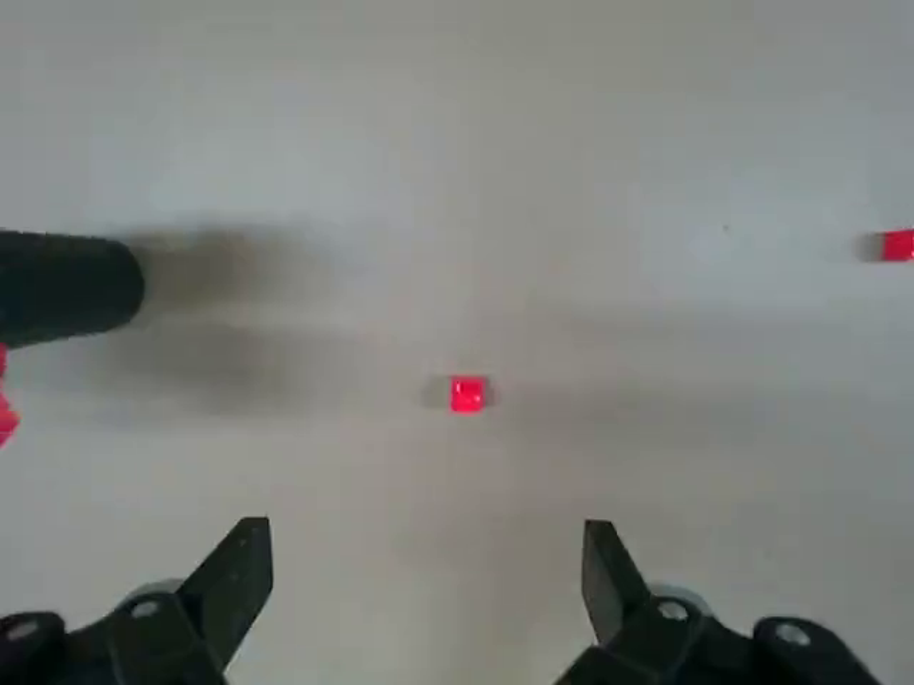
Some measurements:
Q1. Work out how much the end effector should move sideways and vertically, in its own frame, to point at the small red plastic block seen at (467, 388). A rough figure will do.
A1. Move the gripper 0.01m to the right and 0.04m down.

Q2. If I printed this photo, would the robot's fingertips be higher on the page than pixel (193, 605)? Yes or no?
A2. Yes.

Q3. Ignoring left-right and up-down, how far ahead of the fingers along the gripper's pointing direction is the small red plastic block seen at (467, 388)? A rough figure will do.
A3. The small red plastic block seen at (467, 388): 0.40m.

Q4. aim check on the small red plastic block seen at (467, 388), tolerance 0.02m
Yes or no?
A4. No

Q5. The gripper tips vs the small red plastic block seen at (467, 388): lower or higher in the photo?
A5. In the photo, the gripper tips appear lower than the small red plastic block seen at (467, 388).

